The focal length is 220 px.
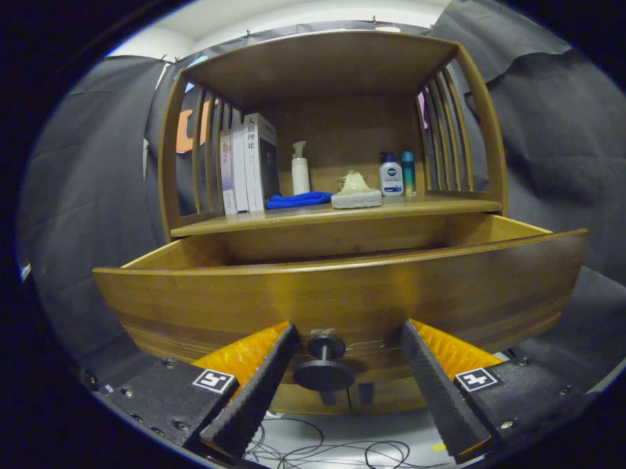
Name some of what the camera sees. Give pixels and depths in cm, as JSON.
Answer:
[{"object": "countertop", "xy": [439, 207], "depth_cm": 25.4}, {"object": "blue cloth", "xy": [298, 200], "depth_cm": 48.8}, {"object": "sponge-like block", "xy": [356, 197], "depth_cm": 30.0}, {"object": "wooden drawer", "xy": [343, 290], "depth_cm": 13.4}]

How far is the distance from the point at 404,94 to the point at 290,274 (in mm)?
682

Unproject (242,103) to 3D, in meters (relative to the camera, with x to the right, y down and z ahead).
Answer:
(-0.229, -0.440, 0.520)

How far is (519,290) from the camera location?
12.0cm

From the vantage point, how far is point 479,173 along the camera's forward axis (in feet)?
2.41

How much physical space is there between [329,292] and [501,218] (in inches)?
10.22

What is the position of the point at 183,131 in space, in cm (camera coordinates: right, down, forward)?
(-68.9, -59.1, 86.3)

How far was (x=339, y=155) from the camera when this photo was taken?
58.8 centimetres

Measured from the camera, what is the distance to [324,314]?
5.50 inches

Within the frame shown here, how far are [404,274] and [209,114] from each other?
0.56 metres

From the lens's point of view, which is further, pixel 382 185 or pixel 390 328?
pixel 382 185

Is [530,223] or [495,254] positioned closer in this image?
[495,254]

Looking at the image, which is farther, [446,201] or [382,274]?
[446,201]

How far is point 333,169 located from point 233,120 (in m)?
0.35

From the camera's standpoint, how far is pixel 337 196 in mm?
315

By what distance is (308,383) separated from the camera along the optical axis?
107 millimetres

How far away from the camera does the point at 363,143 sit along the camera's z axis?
571mm

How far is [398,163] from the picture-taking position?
0.57m
